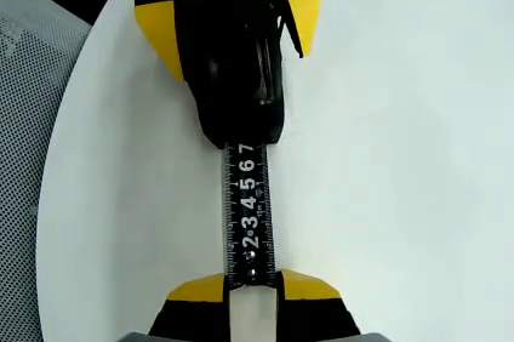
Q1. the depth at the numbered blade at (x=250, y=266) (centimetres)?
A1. about 11.3 centimetres

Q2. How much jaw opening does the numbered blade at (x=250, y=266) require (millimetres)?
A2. about 23 millimetres

